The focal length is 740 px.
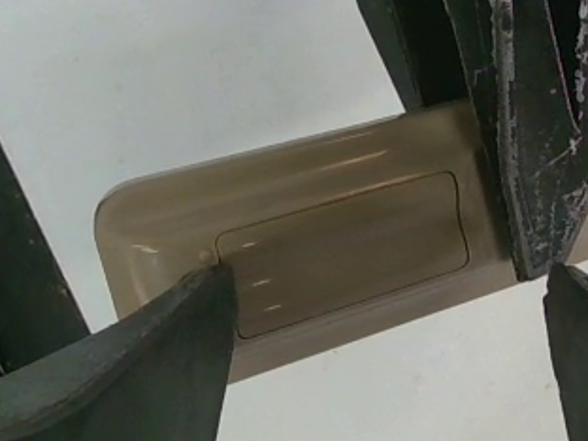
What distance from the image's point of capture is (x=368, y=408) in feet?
1.259

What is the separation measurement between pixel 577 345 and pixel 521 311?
0.309 m

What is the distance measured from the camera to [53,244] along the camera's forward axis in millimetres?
344

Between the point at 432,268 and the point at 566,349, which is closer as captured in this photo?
the point at 566,349

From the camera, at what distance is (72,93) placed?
1.154 feet

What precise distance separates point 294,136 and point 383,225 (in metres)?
0.226

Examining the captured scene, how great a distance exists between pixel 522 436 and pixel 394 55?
29.5 cm

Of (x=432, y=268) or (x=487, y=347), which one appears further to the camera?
(x=487, y=347)

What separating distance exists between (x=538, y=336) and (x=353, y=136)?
0.982 feet

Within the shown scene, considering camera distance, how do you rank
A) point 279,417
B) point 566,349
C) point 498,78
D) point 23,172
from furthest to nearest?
point 279,417
point 23,172
point 498,78
point 566,349

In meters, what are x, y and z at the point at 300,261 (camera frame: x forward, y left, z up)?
(0.160, -0.002, -0.009)

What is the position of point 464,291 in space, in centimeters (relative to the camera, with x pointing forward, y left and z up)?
(17.1, -4.0, -1.7)

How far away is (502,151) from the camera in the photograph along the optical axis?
0.154 metres

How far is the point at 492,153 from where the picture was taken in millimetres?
158

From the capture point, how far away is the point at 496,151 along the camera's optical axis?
6.21 inches

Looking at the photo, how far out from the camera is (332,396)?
37.9cm

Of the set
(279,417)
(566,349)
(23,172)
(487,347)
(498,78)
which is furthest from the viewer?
(487,347)

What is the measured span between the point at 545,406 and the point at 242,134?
0.761 feet

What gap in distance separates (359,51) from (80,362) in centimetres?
32.2

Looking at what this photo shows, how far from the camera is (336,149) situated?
16.1cm

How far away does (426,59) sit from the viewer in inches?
7.13

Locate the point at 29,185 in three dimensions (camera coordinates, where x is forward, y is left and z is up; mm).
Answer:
(343, 116, 16)
